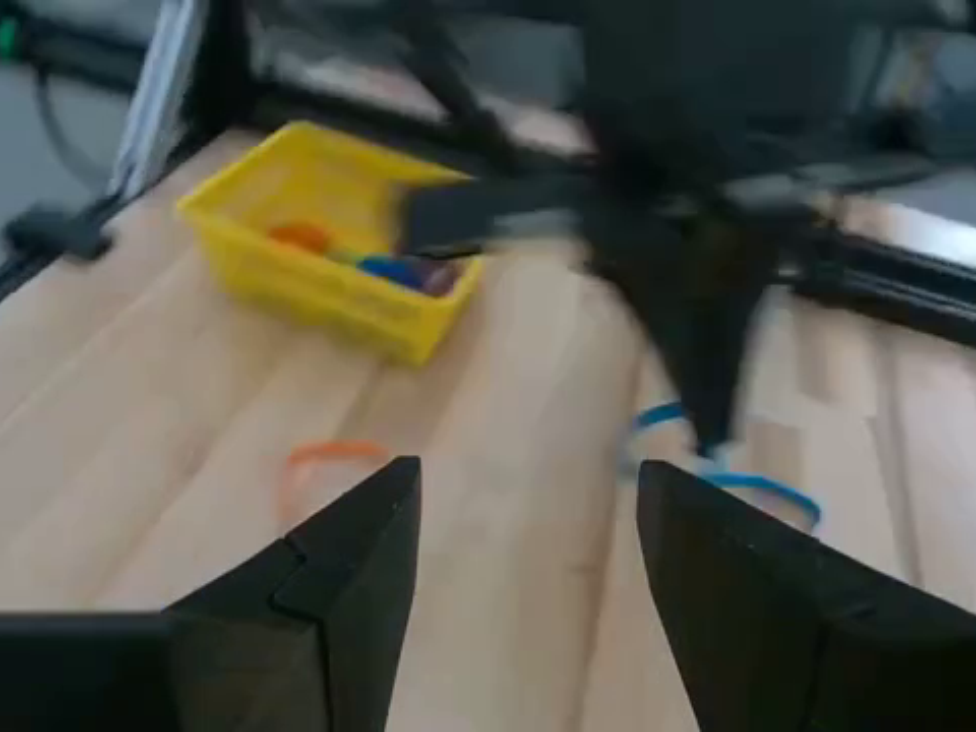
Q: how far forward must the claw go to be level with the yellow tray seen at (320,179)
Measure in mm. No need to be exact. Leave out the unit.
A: 339
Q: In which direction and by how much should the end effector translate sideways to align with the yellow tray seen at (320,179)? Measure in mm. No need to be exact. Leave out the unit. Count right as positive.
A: -114
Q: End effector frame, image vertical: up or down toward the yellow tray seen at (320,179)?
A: up
